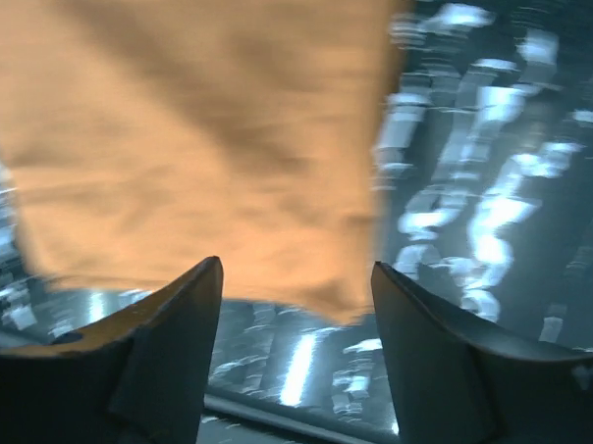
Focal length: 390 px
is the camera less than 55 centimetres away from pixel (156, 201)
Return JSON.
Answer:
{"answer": true}
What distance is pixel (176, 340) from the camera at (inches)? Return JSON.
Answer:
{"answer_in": 3.9}
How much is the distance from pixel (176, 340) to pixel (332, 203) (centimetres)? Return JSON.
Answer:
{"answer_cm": 15.1}
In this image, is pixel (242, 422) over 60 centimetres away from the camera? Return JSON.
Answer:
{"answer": false}
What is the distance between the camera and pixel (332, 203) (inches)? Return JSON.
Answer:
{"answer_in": 9.2}
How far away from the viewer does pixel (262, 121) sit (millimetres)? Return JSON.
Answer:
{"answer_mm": 219}
